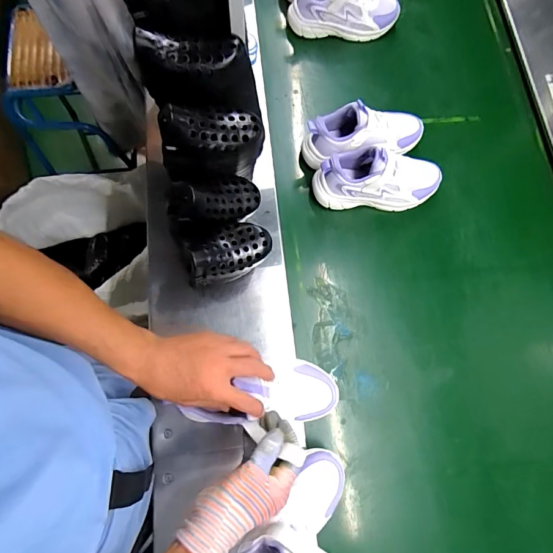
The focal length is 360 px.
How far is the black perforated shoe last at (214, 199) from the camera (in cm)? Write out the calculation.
Edge pixels: (168, 205), (260, 197)
Actual size across the view ≈ 13.3 cm
Apparent size = √((260 − 168)² + (205 − 197)²) = 92 px
Depth = focal length × actual size / apparent size = 360 × 13.3 / 92 = 52.0 cm
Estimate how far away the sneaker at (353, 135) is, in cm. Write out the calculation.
Edge pixels: (301, 144), (422, 121)
Actual size across the view ≈ 23.1 cm
Apparent size = √((422 − 301)² + (144 − 121)²) = 123 px
Depth = focal length × actual size / apparent size = 360 × 23.1 / 123 = 67.6 cm
